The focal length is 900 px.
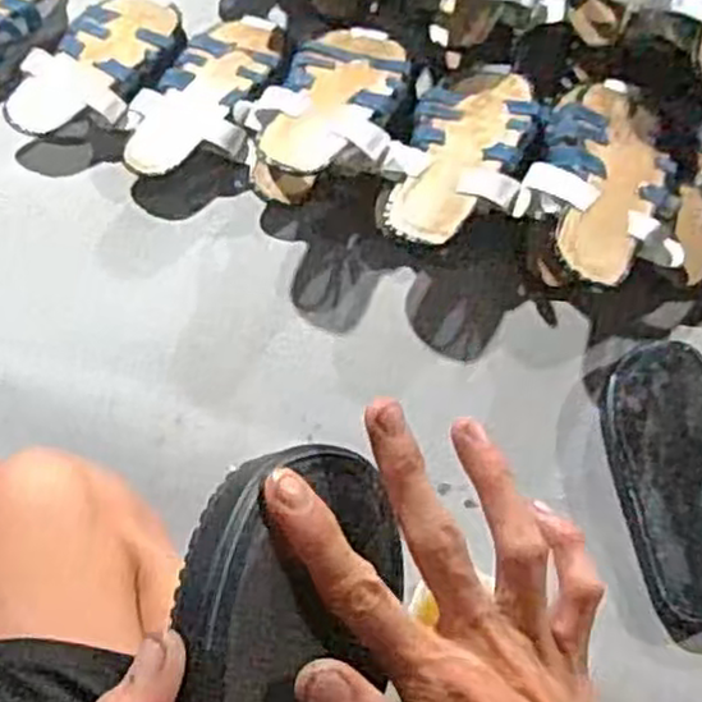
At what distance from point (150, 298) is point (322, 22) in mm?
371

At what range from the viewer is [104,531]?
1.721 ft

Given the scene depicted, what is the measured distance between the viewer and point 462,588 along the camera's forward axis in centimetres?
32.4

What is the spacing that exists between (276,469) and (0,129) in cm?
68.1

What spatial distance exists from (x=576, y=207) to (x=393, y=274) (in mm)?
159

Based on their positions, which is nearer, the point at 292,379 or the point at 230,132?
the point at 292,379

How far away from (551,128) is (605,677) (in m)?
0.47

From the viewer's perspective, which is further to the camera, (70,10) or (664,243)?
(70,10)

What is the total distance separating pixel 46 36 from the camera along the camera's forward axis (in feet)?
2.96

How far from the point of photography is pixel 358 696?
0.29 m

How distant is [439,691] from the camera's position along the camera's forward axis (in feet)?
1.01

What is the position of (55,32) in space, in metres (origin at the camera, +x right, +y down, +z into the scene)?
(-0.297, -0.317, 0.909)

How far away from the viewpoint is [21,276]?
30.76 inches

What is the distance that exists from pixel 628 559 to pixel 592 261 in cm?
23.9

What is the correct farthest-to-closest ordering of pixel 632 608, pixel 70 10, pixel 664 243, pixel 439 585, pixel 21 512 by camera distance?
1. pixel 70 10
2. pixel 664 243
3. pixel 632 608
4. pixel 21 512
5. pixel 439 585

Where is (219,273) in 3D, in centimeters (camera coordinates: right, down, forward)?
(-11.8, -6.8, 79.8)

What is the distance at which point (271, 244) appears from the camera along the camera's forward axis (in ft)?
2.68

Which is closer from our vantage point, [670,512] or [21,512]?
[21,512]

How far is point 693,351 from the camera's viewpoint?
0.79 m

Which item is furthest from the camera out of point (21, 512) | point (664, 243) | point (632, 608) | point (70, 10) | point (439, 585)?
point (70, 10)

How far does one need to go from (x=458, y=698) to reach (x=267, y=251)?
21.88 inches

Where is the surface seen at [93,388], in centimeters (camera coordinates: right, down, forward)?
(-21.5, 3.1, 73.4)

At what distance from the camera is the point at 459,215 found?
2.536 ft
